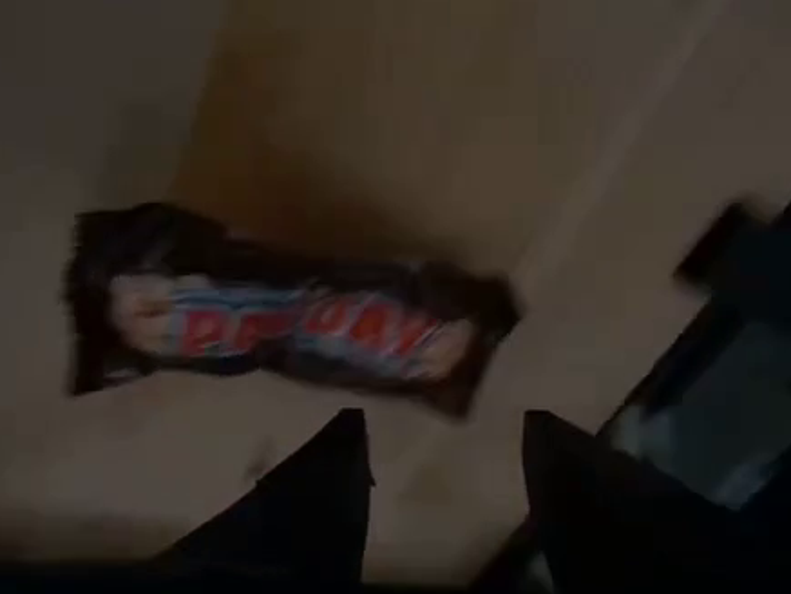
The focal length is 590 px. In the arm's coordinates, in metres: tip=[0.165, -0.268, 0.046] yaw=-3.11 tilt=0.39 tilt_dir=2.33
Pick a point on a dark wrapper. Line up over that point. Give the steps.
Dark wrapper: pixel (274, 326)
Going straight down, the gripper lands at: (399, 325)
Error right in the picture ≈ -0.028 m
Error up in the picture ≈ 0.003 m
Picture right, in the arm's axes = (cos(yaw), sin(yaw)) = (cos(-3.11), sin(-3.11)) = (-1.000, -0.032)
Picture up, in the arm's axes = (-sin(yaw), cos(yaw)) = (0.032, -1.000)
Move = error right * picture right + error up * picture up = -0.028 * (-1.000, -0.032) + 0.003 * (0.032, -1.000) = (0.028, -0.002) m
New position = tip + move = (0.165, -0.268) + (0.028, -0.002) = (0.193, -0.270) m
Length of the move = sqrt(0.028^2 + (-0.002)^2) = 0.028 m
Already lined up (within 0.02 m)? 0.028 >= 0.02, so no
